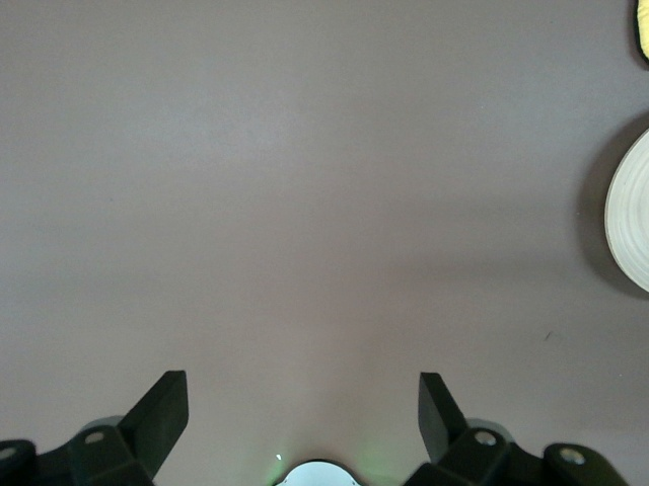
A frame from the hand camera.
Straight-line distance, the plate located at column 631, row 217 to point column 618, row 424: 361 millimeters.
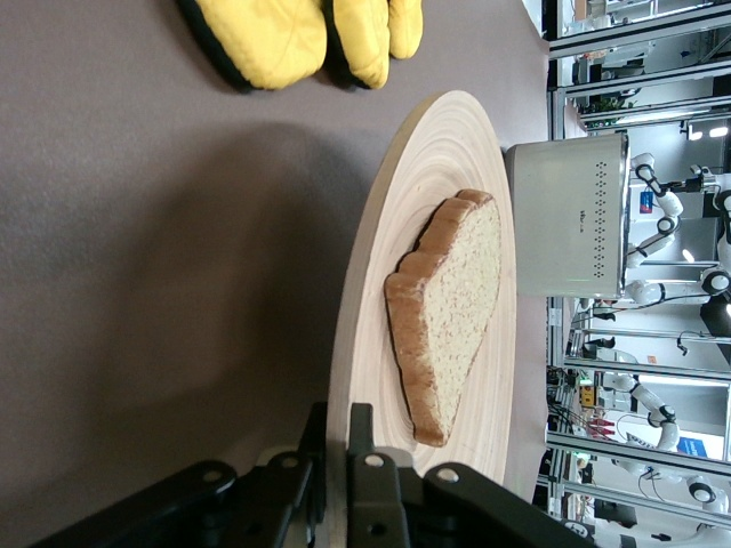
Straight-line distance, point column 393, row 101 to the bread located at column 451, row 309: 189 millimeters.
